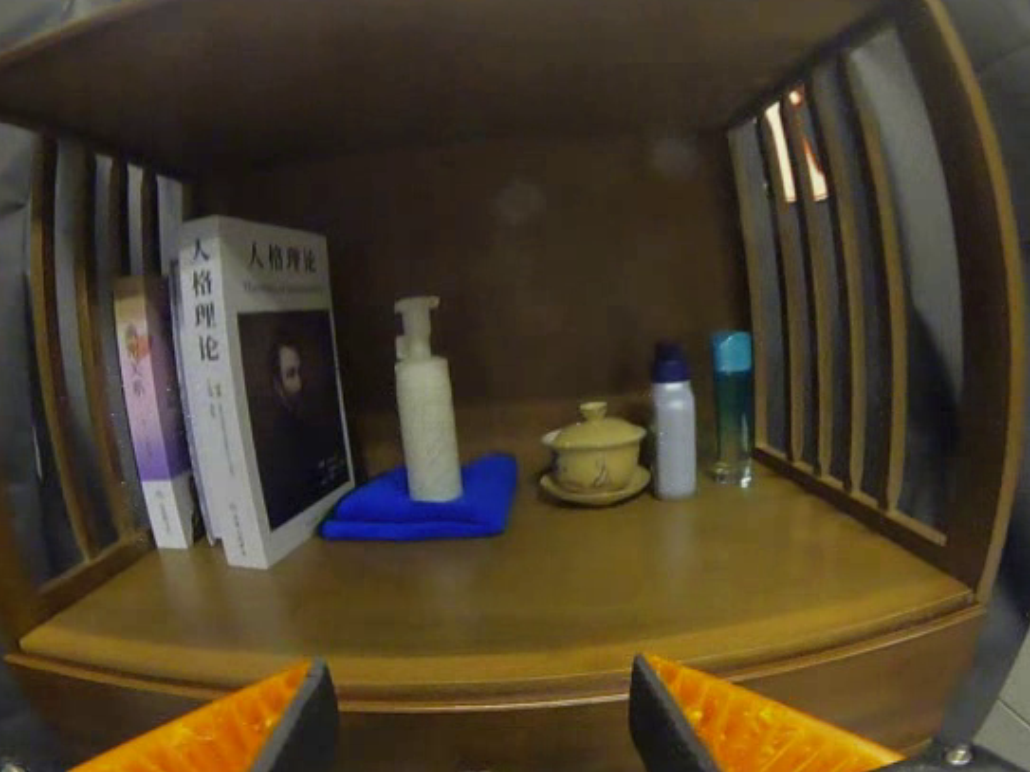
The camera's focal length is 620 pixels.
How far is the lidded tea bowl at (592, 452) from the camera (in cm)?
48.0
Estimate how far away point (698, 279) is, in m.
0.559
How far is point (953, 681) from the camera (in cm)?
22.3
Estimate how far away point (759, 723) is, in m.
0.100
